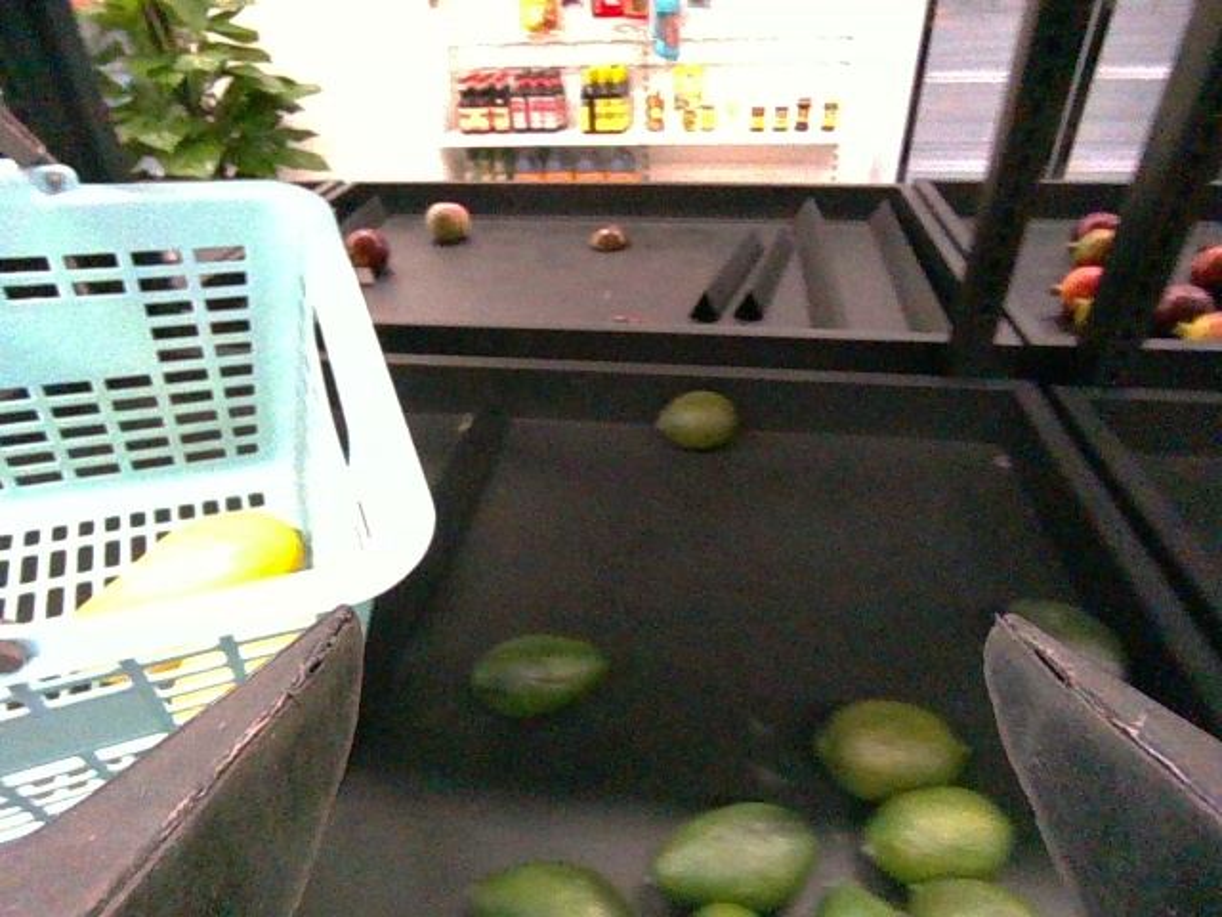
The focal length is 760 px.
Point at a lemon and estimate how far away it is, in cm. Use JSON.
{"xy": [697, 421], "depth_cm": 87.6}
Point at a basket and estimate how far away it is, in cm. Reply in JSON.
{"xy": [167, 310], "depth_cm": 41.0}
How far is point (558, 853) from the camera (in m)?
0.483
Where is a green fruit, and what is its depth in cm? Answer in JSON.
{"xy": [749, 854], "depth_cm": 43.2}
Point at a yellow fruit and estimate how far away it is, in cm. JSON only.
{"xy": [226, 549], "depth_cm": 36.3}
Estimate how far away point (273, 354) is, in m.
0.437
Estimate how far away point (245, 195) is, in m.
0.393
